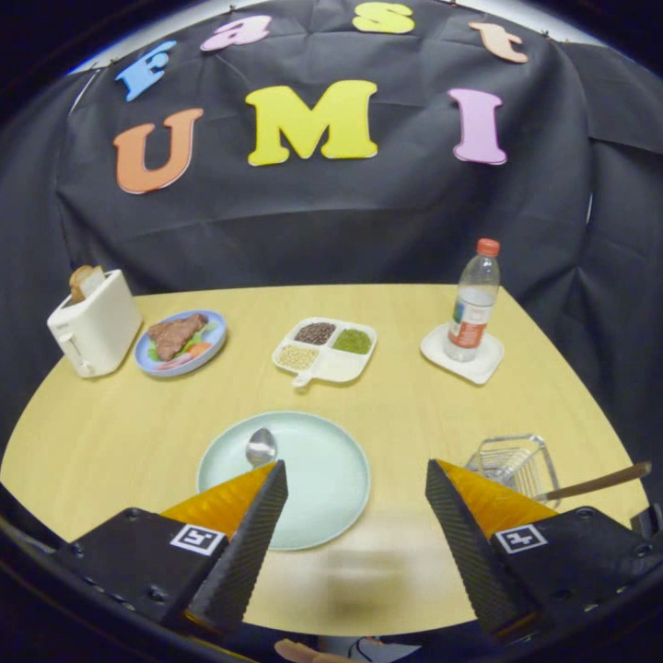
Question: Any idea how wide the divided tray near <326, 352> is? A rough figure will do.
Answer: That'd be about 18 cm.

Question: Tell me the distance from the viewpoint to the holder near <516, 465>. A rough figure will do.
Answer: I'd say 30 cm.

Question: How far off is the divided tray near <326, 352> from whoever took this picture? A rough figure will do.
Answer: The divided tray near <326, 352> sits about 50 cm away.

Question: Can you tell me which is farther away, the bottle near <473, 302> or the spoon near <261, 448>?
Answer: The bottle is more distant.

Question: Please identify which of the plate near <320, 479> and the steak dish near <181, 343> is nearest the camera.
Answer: That would be the plate.

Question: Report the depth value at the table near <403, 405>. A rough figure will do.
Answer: Looks like 42 cm.

